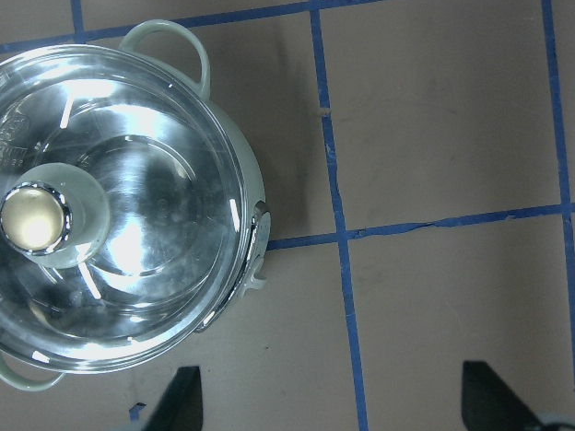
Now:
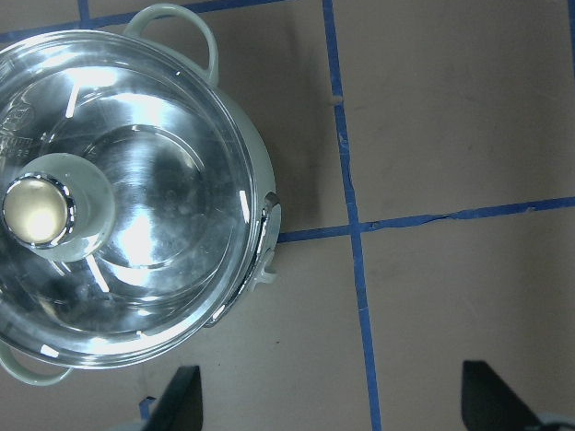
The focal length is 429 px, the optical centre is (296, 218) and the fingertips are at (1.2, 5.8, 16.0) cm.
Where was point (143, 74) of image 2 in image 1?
[137, 86]
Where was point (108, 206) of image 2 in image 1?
[102, 214]
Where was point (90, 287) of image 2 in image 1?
[83, 294]
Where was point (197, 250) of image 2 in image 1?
[188, 257]
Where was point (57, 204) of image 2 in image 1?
[53, 212]
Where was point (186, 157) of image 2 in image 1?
[178, 166]
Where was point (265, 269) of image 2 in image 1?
[255, 275]
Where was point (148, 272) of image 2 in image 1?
[140, 279]
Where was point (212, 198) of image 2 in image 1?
[203, 206]
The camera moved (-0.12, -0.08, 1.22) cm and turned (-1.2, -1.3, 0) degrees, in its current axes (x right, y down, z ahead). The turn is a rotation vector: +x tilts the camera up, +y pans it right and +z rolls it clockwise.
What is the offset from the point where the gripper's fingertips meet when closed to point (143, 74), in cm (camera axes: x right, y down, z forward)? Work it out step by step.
Match in image 1: (137, 86)
Lens distortion: small
Corrected for the turn = (137, 86) rotated by (1.2, 1.3, 0) degrees = (147, 77)
Parallax in x = 147 − 143 = 4 px, too small to triangulate
Depth ≈ 31.6 cm
Right of the camera = (x − centre x) × depth / focal length = (143 − 296) × 31.6 / 429 = -11.3 cm
Down from the camera = (y − centre y) × depth / focal length = (74 − 218) × 31.6 / 429 = -10.6 cm
From the fingertips = (right, down, depth) − fingertips = (-11.3, -10.6, 31.6) − (1.2, 5.8, 16.0) = (-12.5, -16.4, 15.6) cm
If I closed now, would that point be between the fingertips? no
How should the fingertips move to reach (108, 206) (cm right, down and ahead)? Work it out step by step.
Match in image 1: (102, 214)
Lens distortion: small
Corrected for the turn = (102, 214) rotated by (1.2, 1.3, 0) degrees = (114, 205)
Parallax in x = 114 − 108 = 6 px, too small to triangulate
Depth ≈ 27.3 cm
Right of the camera = (x − centre x) × depth / focal length = (108 − 296) × 27.3 / 429 = -12.0 cm
Down from the camera = (y − centre y) × depth / focal length = (206 − 218) × 27.3 / 429 = -0.8 cm
From the fingertips = (right, down, depth) − fingertips = (-12.0, -0.8, 27.3) − (1.2, 5.8, 16.0) = (-13.2, -6.6, 11.3) cm
If I closed now, would that point be between the fingertips? no
